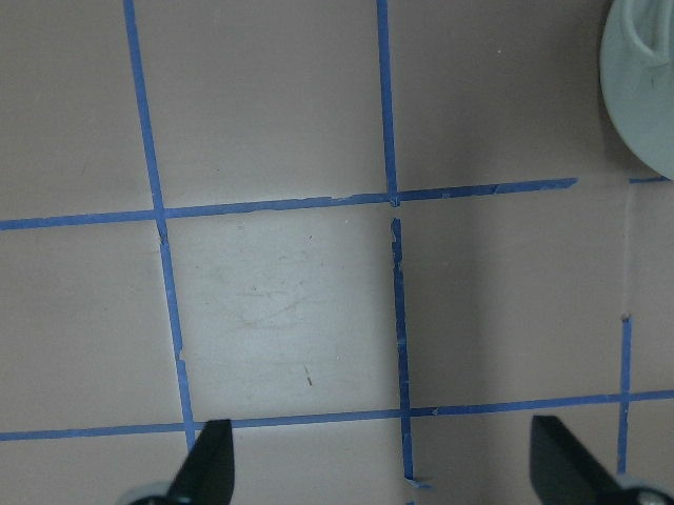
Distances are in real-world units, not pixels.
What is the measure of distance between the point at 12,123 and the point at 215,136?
7.92 inches

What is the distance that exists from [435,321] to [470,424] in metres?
0.127

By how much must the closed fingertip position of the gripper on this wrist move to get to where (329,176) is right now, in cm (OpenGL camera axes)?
(-2.4, 13.4, -32.7)

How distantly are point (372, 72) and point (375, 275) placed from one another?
20.1 centimetres

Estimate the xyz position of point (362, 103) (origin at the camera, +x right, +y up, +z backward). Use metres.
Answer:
(0.021, 0.144, -0.474)

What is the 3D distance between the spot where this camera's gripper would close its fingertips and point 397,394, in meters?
0.387

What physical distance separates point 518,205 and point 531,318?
12.1 cm

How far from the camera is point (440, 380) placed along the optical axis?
529 millimetres

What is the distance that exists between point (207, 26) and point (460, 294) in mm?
363

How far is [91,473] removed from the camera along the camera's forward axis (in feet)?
1.815

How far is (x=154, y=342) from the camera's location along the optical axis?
52.2cm

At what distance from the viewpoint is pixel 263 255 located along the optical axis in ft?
1.650

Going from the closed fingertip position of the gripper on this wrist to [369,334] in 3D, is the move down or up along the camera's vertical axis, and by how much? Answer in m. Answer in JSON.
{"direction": "down", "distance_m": 0.030}

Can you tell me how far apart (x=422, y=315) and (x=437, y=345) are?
3.8 cm

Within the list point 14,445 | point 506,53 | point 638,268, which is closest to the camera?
point 506,53

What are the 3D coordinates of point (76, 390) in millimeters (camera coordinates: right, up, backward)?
(-291, -153, -534)

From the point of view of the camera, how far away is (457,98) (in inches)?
18.60

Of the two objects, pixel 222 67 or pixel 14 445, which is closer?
pixel 222 67

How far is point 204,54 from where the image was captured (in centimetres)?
46.6

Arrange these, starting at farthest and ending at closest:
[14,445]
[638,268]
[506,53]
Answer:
[14,445]
[638,268]
[506,53]

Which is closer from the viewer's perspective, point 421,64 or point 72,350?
point 421,64

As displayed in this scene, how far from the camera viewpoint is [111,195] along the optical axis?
19.38 inches

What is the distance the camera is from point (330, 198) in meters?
0.492

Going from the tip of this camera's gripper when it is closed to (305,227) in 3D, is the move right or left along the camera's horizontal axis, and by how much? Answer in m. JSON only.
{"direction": "left", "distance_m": 0.048}

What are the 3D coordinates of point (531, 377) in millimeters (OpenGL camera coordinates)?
(205, -136, -527)

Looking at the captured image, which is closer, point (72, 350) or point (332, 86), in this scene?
point (332, 86)

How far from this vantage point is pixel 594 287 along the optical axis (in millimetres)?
508
